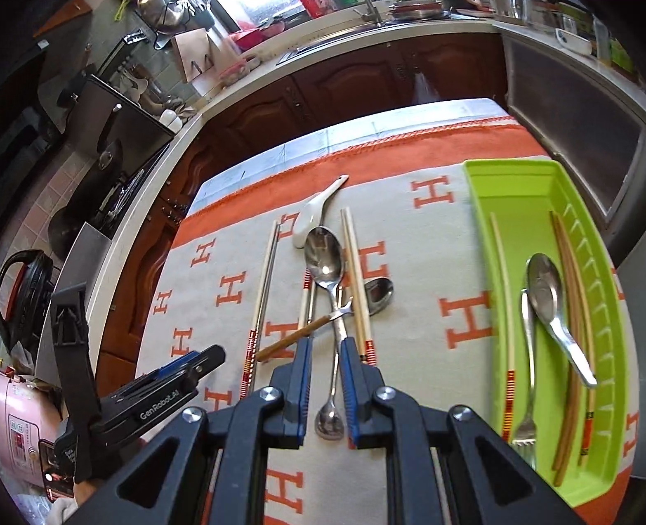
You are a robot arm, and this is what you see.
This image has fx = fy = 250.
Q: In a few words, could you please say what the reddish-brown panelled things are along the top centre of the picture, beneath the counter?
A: Wooden kitchen cabinet doors
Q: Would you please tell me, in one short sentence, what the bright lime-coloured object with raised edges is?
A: It is a plastic tray.
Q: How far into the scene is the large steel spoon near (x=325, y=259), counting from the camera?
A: 24.8cm
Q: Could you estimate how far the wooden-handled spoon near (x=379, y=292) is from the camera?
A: 21.6cm
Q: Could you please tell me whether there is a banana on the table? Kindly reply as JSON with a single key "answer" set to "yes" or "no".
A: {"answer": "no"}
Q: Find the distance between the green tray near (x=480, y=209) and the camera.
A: 17.2cm
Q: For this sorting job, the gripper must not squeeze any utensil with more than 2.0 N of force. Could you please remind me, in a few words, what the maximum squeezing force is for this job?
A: 2.0 N
